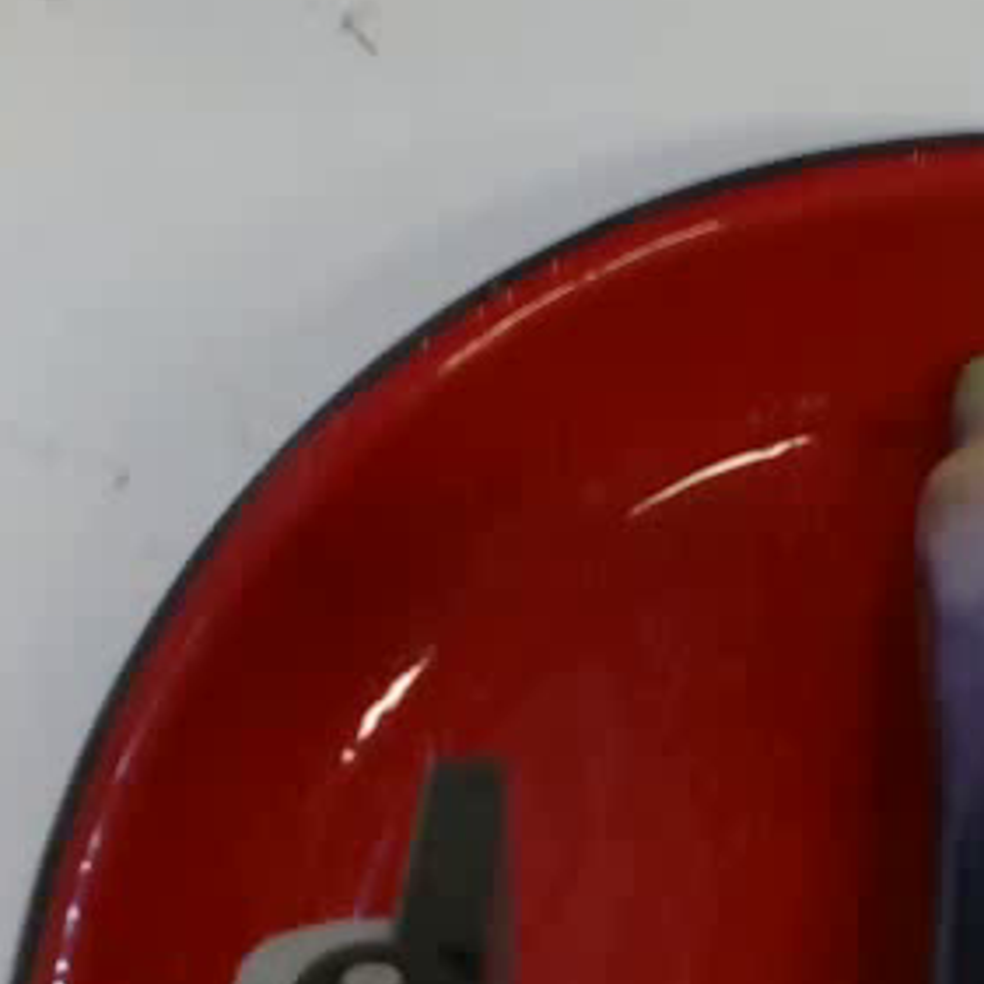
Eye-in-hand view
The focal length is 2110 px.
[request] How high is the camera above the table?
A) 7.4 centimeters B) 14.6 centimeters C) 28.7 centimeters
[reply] C
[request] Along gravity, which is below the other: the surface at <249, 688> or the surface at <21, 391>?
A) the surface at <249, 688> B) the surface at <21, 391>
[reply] B
